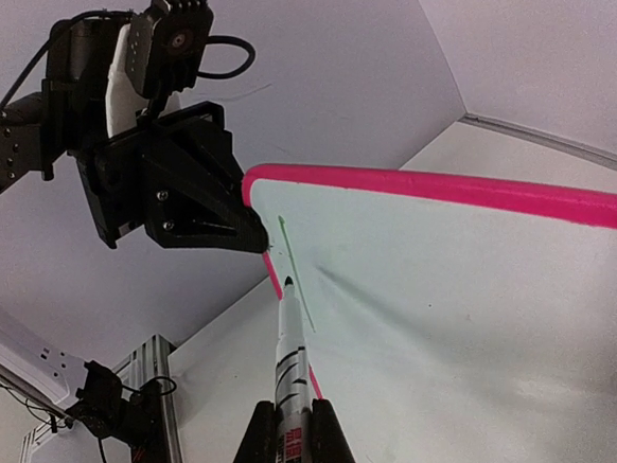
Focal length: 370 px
deeper of point (485, 379) and point (538, 0): point (538, 0)
spatial distance point (530, 267) to point (556, 352): 0.03 metres
distance from camera to point (385, 321): 0.13 metres
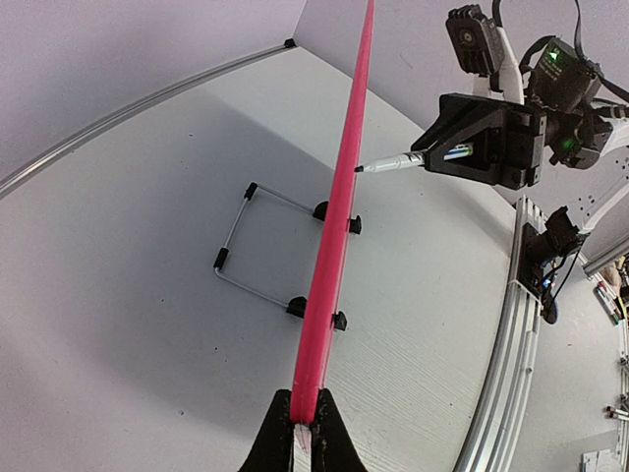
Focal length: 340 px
deeper of point (272, 324) and point (194, 129): point (194, 129)
spatial distance point (397, 163) to point (272, 324): 0.25 metres
distance from camera to point (168, 173): 0.45 metres
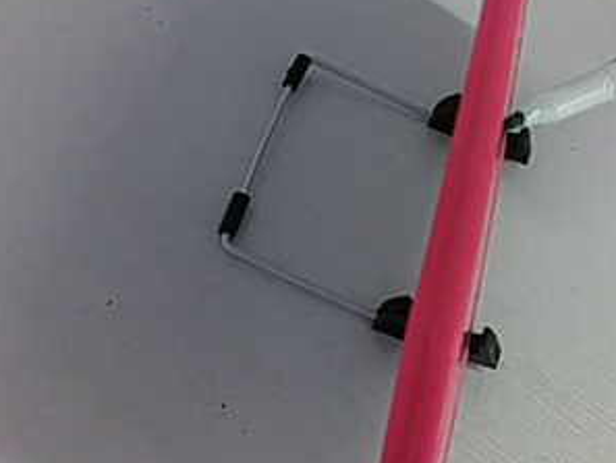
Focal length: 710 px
spatial distance point (19, 432) to point (262, 250): 0.17 metres
distance from camera to point (237, 401): 0.37 metres
